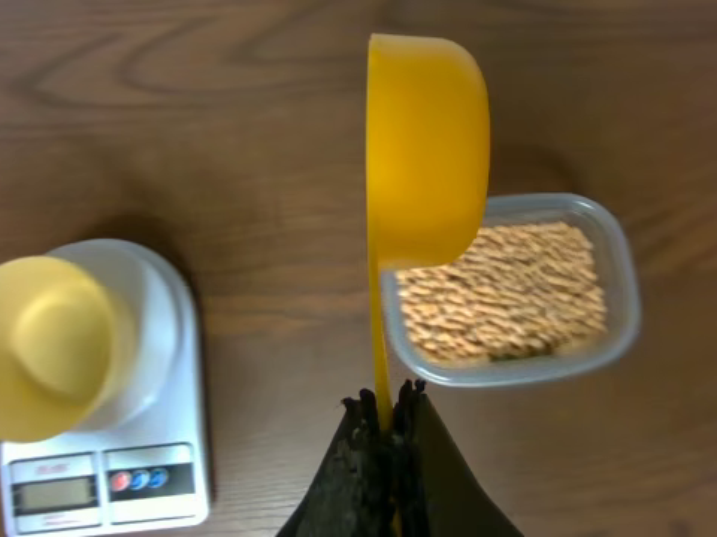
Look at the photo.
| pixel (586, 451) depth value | 35.9 cm |
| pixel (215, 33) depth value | 43.7 cm |
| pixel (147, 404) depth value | 36.2 cm |
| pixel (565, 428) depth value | 36.3 cm |
